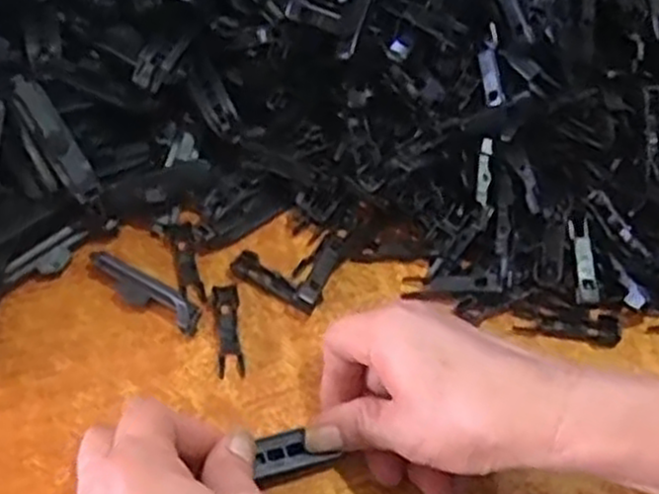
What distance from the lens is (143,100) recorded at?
456 millimetres

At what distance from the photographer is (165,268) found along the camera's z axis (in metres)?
0.448

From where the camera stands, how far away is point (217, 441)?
13.85 inches

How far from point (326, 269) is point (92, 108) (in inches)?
6.53

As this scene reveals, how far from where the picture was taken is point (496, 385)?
0.312 m

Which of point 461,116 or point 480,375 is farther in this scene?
point 461,116

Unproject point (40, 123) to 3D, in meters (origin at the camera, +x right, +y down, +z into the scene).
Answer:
(-0.154, -0.066, 0.413)

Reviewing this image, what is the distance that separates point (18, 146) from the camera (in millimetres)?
423

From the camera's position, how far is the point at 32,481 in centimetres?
36.9

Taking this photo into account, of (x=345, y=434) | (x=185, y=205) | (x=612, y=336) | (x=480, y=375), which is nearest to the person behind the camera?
(x=480, y=375)

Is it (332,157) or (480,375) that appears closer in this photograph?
(480,375)

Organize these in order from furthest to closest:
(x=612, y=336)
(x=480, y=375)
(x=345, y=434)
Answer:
1. (x=612, y=336)
2. (x=345, y=434)
3. (x=480, y=375)

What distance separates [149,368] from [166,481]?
12.2cm

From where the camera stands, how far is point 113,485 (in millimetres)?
297

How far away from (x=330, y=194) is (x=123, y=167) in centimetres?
12.5

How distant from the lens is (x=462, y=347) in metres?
0.330

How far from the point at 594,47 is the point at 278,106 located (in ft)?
0.610

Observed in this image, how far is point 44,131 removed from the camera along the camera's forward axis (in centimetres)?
41.1

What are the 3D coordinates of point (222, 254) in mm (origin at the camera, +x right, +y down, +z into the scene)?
(-62, 4, 452)

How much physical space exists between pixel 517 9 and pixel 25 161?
286 millimetres

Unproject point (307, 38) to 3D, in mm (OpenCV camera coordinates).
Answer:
(-13, -124, 463)

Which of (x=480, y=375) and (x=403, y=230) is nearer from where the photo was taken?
(x=480, y=375)

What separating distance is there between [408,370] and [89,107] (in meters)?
0.247
